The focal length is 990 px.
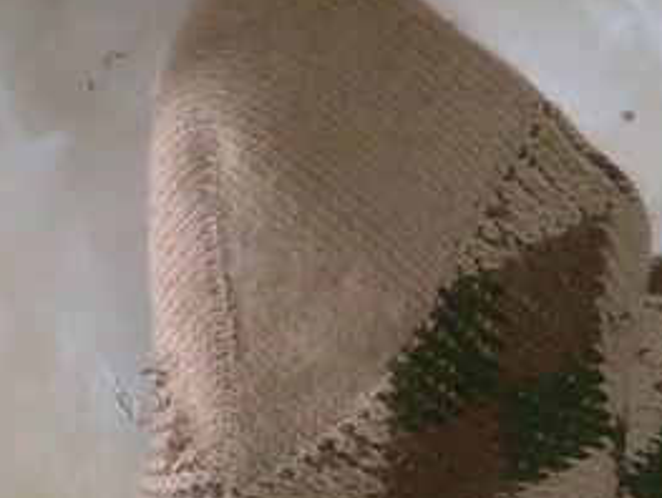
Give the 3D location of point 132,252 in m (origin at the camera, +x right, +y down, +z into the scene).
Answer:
(-0.029, 0.001, 0.141)

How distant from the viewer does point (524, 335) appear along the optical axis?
0.099 meters

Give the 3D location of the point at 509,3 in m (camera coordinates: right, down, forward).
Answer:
(0.028, -0.039, 0.161)

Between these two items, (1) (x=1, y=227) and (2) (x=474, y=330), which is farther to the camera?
(1) (x=1, y=227)

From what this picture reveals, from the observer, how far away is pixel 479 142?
0.099 metres

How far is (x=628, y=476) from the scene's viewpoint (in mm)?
123

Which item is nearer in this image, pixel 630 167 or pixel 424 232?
pixel 424 232

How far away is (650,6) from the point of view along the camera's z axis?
16.0 centimetres

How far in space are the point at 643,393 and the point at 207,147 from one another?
0.216 ft

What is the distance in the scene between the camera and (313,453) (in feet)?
0.302

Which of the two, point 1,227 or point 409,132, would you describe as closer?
point 409,132

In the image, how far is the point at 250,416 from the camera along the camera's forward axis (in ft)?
0.301

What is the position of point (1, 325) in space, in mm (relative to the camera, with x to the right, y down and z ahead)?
(-46, 11, 136)

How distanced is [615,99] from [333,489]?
0.284 feet

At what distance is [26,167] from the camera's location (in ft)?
0.483

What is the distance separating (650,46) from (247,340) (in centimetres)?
9.4

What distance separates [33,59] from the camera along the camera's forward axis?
15.6 cm

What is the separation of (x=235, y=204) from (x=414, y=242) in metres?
0.017

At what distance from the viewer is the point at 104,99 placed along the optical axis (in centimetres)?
15.3
